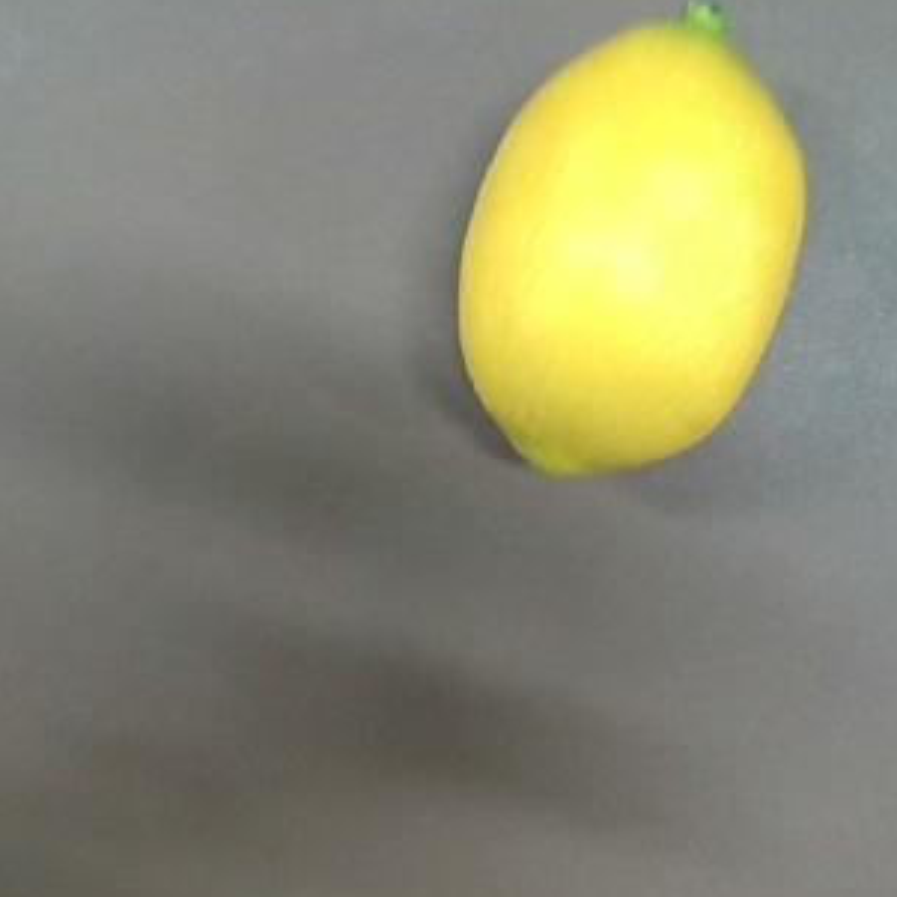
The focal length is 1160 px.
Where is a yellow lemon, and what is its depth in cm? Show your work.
Location: (630, 245)
Endpoints: (467, 362), (798, 144)
Size in pixels = √((798 - 467)² + (362 - 144)²) = 396 px
Actual size ≈ 6.8 cm
Depth = focal length × actual size / size in pixels = 1160 × 6.8 / 396 = 19.9 cm
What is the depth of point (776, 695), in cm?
25.7
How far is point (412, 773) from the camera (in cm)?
27.5
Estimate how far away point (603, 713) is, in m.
0.264
